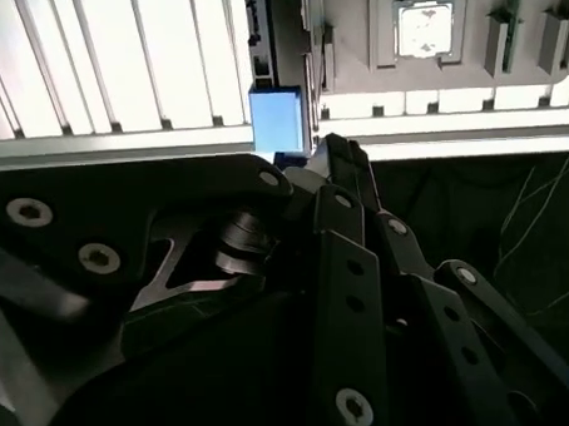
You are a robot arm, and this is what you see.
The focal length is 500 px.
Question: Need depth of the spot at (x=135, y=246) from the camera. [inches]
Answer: About 3 in

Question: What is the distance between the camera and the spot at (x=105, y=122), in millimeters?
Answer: About 383 mm

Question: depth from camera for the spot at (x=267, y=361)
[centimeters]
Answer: About 8 cm

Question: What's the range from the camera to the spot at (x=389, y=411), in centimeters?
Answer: About 7 cm

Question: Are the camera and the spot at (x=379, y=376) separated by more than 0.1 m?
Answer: No

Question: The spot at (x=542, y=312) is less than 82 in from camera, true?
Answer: Yes

